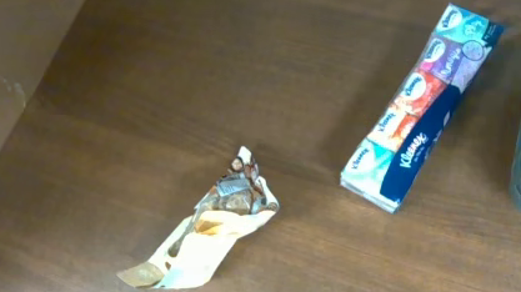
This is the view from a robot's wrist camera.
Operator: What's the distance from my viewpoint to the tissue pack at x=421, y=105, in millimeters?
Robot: 469
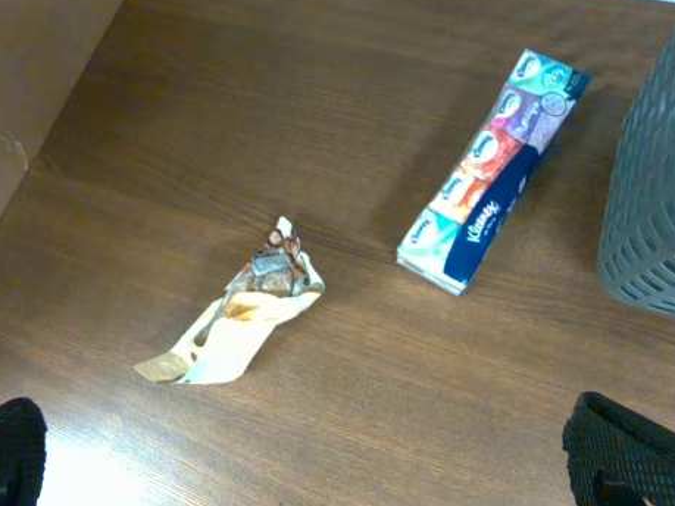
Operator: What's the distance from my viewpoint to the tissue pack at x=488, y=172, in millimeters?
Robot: 468
